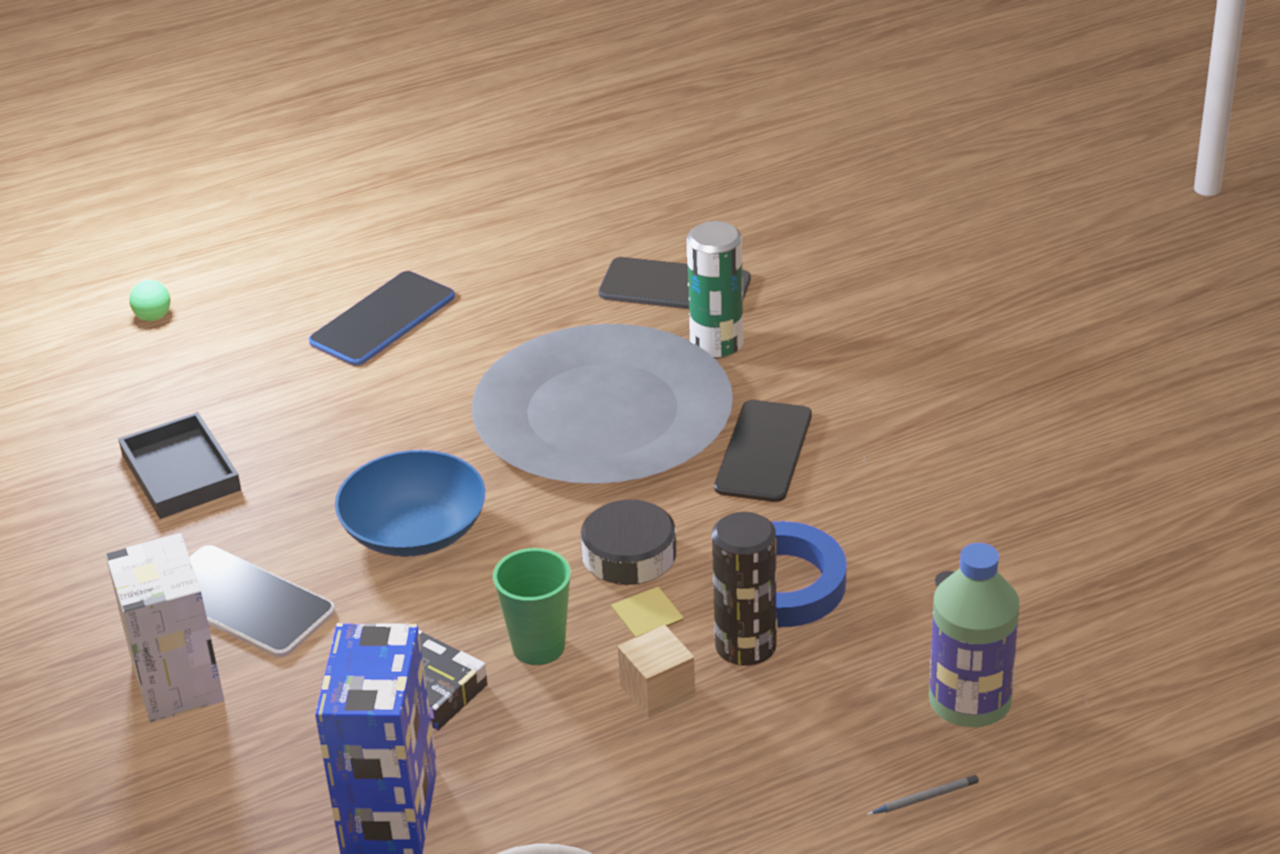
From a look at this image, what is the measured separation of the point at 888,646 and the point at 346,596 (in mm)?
481

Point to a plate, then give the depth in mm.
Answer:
(602, 403), 2262 mm

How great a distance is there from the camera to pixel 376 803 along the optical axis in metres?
1.78

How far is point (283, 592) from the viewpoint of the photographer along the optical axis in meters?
2.06

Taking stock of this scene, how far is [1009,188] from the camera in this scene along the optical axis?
8.340ft

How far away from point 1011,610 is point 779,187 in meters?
0.84

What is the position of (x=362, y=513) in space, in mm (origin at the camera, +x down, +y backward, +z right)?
(79, -2133, -255)

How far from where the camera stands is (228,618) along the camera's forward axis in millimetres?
2034

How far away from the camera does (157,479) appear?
2199mm

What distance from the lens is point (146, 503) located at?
2.18 meters

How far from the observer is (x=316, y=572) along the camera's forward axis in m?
2.09

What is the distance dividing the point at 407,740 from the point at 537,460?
1.598ft

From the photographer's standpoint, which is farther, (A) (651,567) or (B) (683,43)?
(B) (683,43)

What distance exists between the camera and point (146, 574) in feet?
6.25

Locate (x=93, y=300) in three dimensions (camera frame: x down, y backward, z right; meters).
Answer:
(-0.133, -2.445, -0.575)

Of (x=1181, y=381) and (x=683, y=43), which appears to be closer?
(x=1181, y=381)

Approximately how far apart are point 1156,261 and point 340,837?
1.10m

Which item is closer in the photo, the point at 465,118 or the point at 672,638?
the point at 672,638

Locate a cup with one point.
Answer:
(534,603)
